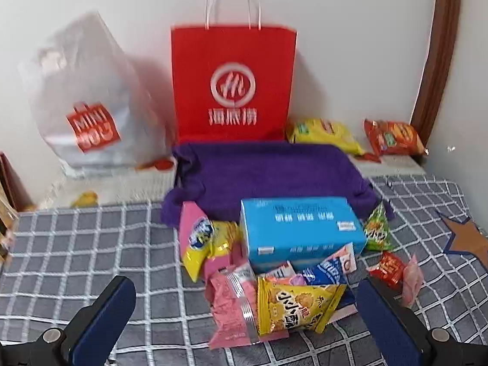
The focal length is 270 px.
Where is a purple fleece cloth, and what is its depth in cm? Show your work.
Pixel: (216, 174)
Opposite edges: (176, 185), (361, 176)
Apparent size = √((361 − 176)² + (185 − 176)²) = 185 px
True size ≈ 33.4 cm
Depth = focal length × true size ÷ apparent size = 270 × 33.4 ÷ 185 = 48.7 cm
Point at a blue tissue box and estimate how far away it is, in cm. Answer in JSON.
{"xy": [302, 231], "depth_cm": 31.5}
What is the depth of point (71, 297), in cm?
27.4
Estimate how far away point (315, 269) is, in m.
0.28
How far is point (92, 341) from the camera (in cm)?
6.6
